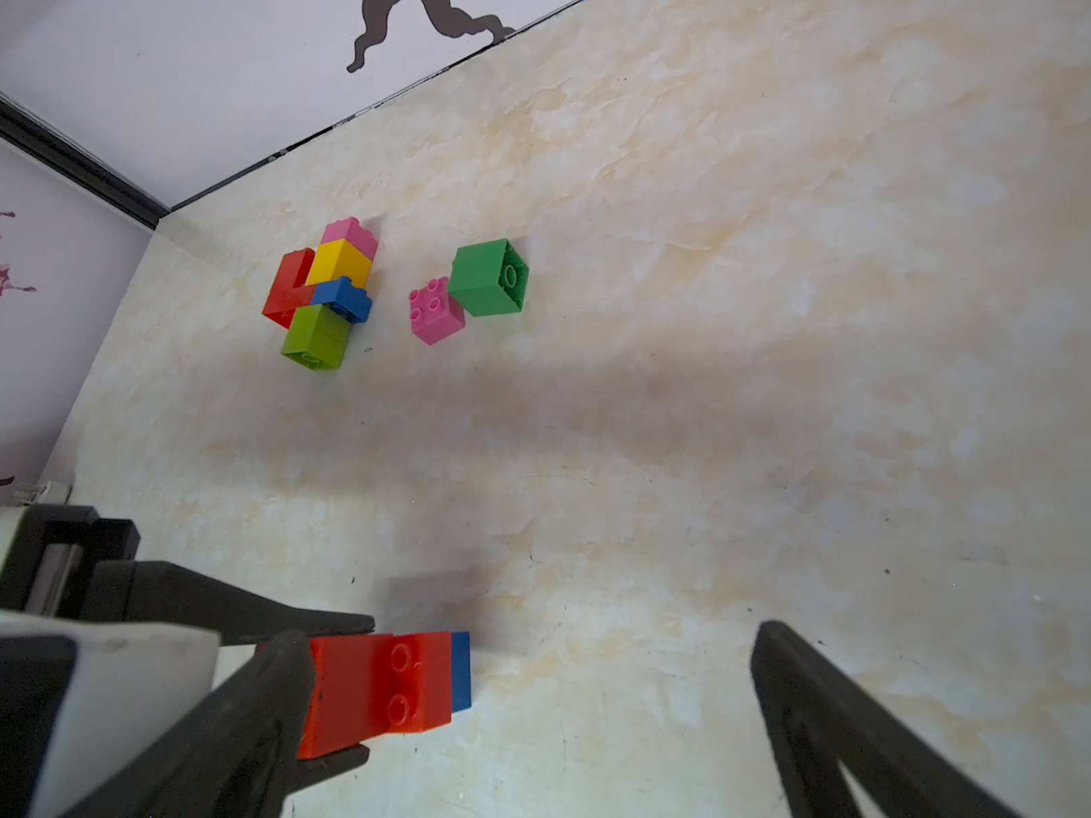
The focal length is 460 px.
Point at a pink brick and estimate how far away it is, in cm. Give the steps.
Pixel: (438, 315)
Opposite edges: (422, 288), (445, 337)
Span in pixels = √((445 − 422)² + (337 − 288)²) = 54 px
Actual span ≈ 3.7 cm
Depth = focal length × actual span ÷ span in pixels = 460 × 3.7 ÷ 54 = 31.5 cm
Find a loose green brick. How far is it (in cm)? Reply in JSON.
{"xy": [489, 277], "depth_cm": 28.2}
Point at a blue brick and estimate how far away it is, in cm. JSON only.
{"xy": [458, 669], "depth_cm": 21.4}
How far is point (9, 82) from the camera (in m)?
0.572
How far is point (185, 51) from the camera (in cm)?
51.8
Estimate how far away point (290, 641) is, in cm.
9.1
